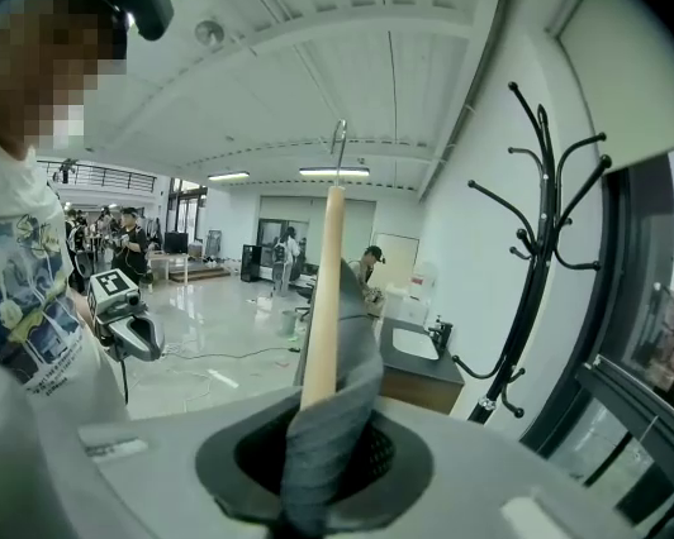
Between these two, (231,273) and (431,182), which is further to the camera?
(231,273)

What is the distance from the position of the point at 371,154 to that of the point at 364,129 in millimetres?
406

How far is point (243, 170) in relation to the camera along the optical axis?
3.826 meters

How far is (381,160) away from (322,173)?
1.024 m

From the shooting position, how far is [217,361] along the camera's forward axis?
61.49 inches

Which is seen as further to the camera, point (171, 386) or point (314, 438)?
point (171, 386)

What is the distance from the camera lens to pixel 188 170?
3.627m

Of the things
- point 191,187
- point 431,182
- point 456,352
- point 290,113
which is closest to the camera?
point 456,352

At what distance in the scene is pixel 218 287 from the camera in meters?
3.765

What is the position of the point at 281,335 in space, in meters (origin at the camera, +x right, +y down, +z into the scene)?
(-0.735, 0.887, 2.384)

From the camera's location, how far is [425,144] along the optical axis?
2377 mm

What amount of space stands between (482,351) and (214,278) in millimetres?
5319

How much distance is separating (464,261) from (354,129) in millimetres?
2203

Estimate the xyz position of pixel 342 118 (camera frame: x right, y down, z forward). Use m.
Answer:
(0.098, -1.896, 2.097)

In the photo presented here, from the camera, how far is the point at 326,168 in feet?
9.964

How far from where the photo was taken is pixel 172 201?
4.845 metres

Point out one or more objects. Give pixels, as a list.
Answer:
- black coat rack [532, 258]

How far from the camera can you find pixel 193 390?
1120 mm
